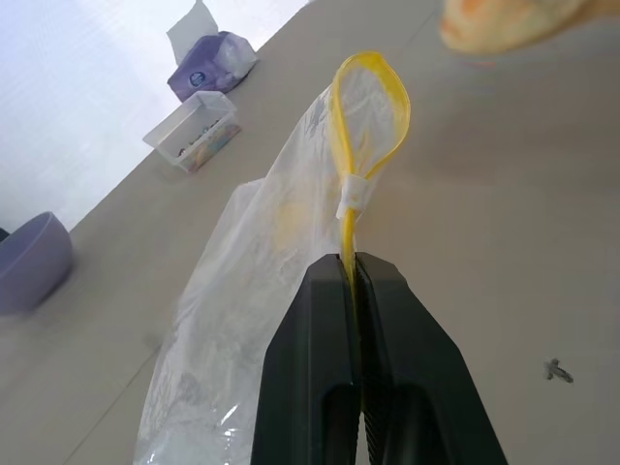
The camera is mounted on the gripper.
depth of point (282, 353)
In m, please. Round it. Roughly 0.07 meters.
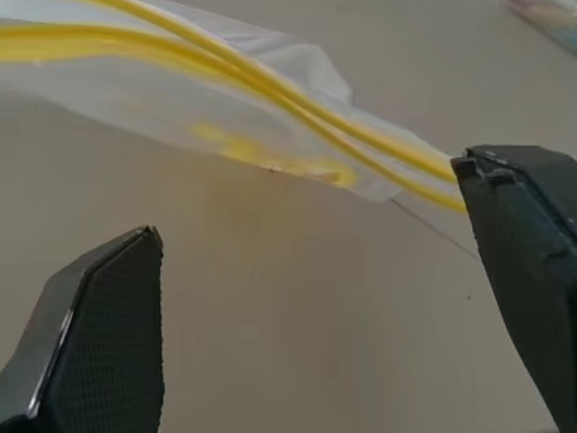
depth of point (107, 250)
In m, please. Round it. Roughly 0.09 meters.
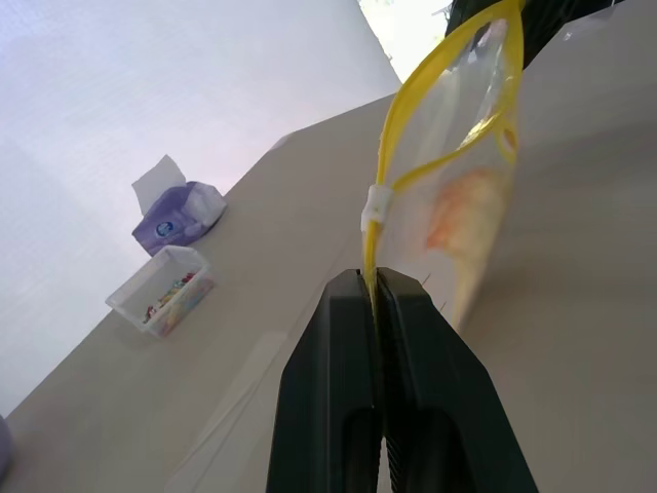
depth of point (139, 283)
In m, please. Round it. Roughly 0.63 meters.
